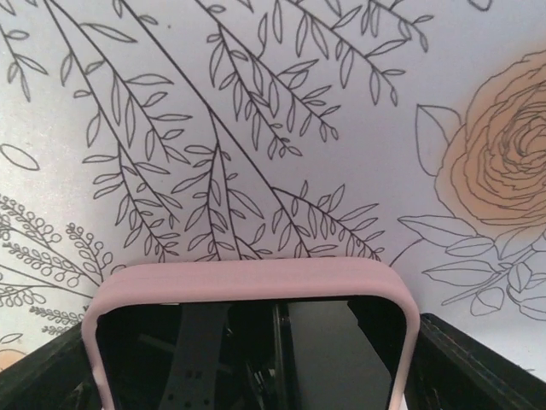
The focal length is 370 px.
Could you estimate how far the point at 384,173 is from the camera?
78mm

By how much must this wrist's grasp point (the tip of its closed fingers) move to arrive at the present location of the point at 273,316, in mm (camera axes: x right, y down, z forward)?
(4, -9, -11)

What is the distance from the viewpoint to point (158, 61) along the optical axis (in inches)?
2.54

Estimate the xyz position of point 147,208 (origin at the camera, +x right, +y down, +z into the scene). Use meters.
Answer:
(-0.027, 0.001, 0.077)

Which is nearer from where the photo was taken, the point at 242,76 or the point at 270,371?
the point at 242,76

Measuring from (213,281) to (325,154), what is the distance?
36 mm

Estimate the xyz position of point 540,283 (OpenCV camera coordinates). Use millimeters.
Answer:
(68, 20, 96)

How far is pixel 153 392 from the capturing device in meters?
0.088

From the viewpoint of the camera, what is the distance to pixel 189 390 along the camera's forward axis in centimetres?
8.9

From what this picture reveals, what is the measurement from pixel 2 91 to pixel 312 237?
0.069m

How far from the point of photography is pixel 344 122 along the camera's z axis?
0.073 m

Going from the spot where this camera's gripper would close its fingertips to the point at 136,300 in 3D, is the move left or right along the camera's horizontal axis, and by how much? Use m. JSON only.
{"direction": "left", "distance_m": 0.026}

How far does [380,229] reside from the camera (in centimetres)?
8.5

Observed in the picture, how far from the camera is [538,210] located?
0.282 feet

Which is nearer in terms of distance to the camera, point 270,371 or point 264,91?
point 264,91

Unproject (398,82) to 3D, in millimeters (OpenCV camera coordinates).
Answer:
(23, -23, 70)

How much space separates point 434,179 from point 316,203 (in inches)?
1.01

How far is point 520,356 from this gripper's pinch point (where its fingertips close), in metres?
0.077

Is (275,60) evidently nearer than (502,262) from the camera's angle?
Yes

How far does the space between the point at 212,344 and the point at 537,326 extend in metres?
0.088

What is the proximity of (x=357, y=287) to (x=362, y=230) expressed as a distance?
0.042ft

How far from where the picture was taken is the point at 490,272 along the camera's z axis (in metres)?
0.093

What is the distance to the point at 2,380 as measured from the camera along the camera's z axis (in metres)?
0.060

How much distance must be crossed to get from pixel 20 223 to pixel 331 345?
76mm
